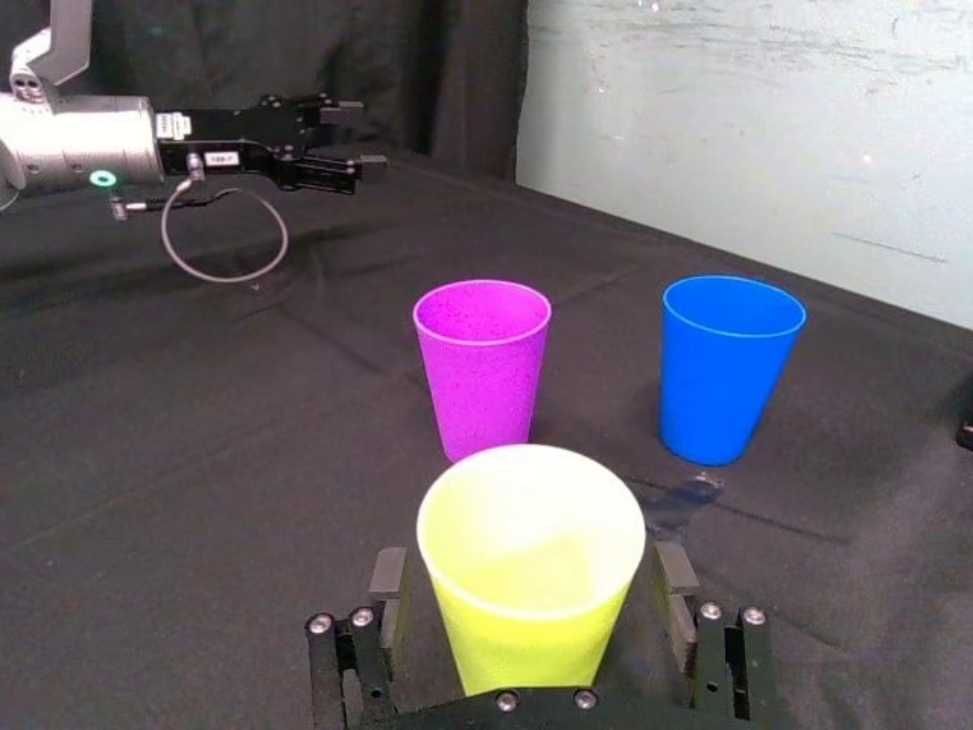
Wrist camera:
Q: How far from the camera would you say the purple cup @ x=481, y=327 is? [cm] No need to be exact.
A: That's 31 centimeters.
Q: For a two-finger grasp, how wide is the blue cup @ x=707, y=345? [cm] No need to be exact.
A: Looks like 6 centimeters.
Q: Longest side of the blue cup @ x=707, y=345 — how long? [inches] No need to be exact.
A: 4 inches, roughly.
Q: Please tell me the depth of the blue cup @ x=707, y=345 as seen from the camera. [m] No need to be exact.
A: 0.26 meters, roughly.
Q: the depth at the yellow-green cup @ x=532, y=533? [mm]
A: It's about 200 millimeters away.
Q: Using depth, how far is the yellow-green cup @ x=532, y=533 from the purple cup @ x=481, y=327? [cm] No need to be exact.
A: Close to 14 centimeters.
